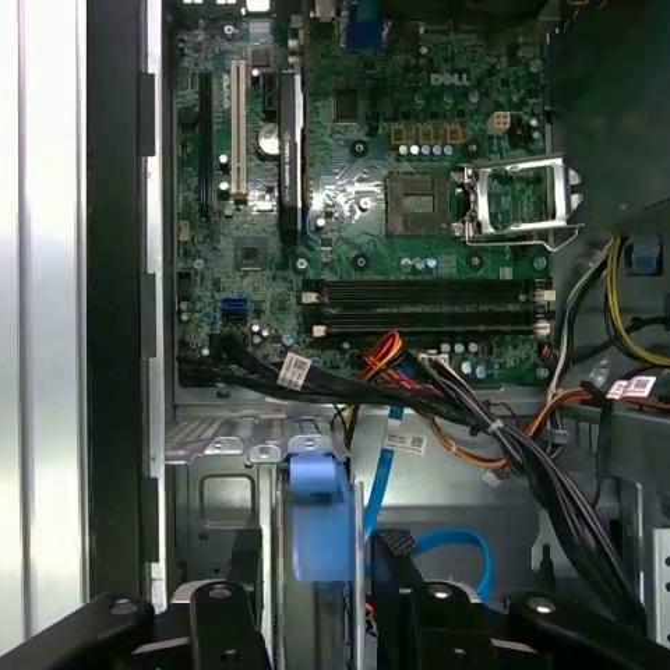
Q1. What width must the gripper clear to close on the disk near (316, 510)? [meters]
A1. About 0.023 m, judging by the image.

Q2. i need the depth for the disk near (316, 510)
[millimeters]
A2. Its depth is about 209 mm.

